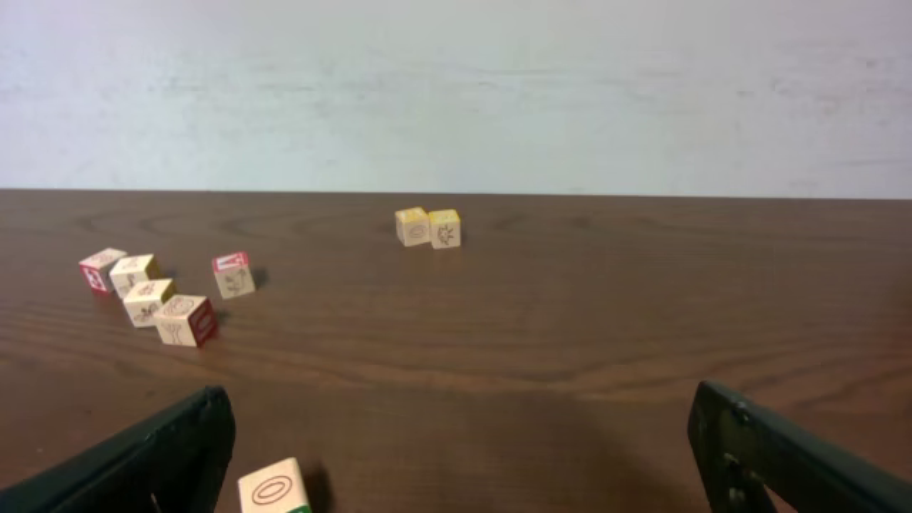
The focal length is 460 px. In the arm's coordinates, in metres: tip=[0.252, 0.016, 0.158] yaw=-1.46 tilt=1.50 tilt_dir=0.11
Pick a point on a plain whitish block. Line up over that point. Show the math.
Plain whitish block: at (413, 228)
Going straight down, the gripper lands: below the picture
Gap right in the picture ≈ -0.047 m
Gap up in the picture ≈ 0.366 m
Picture right, in the arm's axes = (cos(yaw), sin(yaw)) = (cos(-1.46), sin(-1.46)) = (0.111, -0.994)
Picture up, in the arm's axes = (-sin(yaw), cos(yaw)) = (0.994, 0.111)
Move = gap right × picture right + gap up × picture up = -0.047 × (0.111, -0.994) + 0.366 × (0.994, 0.111) = (0.359, 0.087) m
New position = tip + move = (0.252, 0.016) + (0.359, 0.087) = (0.611, 0.103) m
Distance to move = √(0.359² + 0.087²) = 0.369 m
Lined up to begin with (within 0.02 m)? 0.369 ≥ 0.02, so no
